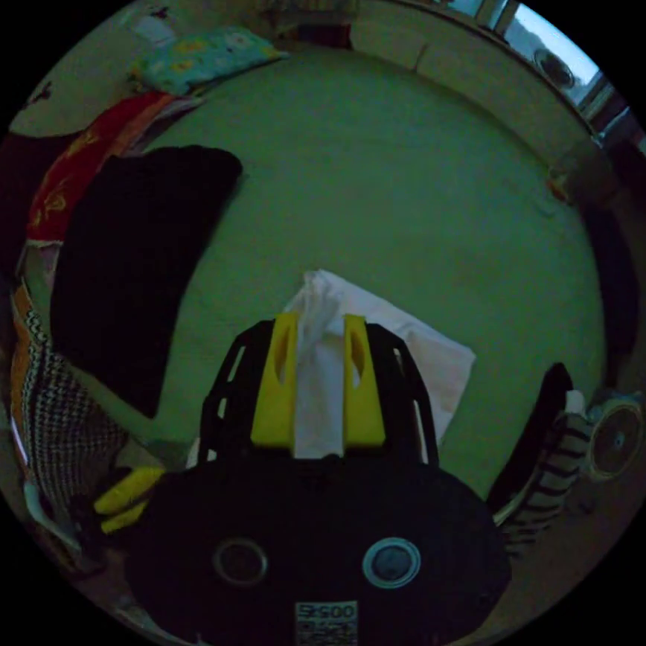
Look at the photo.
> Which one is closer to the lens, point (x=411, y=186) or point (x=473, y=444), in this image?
It's point (x=473, y=444).
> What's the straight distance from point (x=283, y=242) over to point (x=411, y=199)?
Roughly 27.8 cm.
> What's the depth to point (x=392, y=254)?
It's about 34.7 cm away.
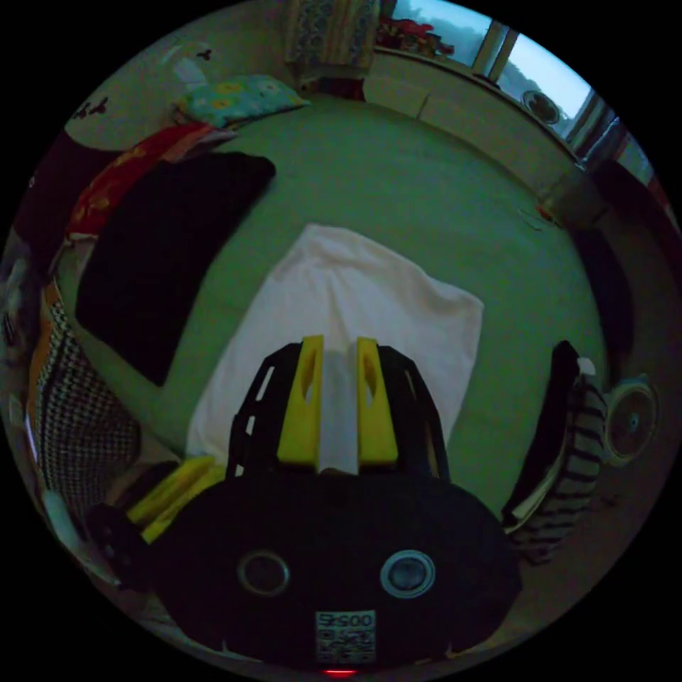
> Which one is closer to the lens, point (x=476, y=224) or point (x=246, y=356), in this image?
It's point (x=246, y=356).
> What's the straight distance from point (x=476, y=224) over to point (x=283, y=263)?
Roughly 50.6 cm.
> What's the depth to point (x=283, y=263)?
It's about 29.8 cm away.
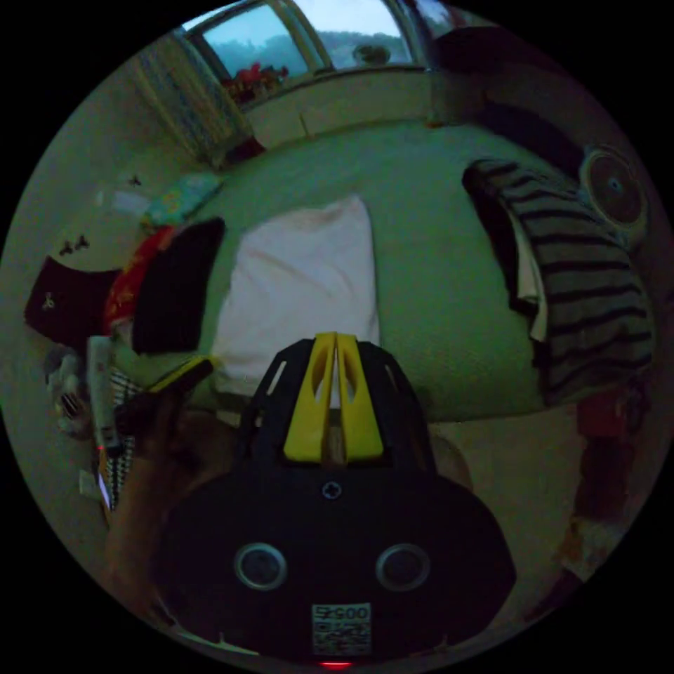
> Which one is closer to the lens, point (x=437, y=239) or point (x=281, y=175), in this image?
It's point (x=437, y=239).
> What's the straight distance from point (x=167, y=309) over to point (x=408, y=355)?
Roughly 69.4 cm.
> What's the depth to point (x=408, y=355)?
It's about 31.0 cm away.
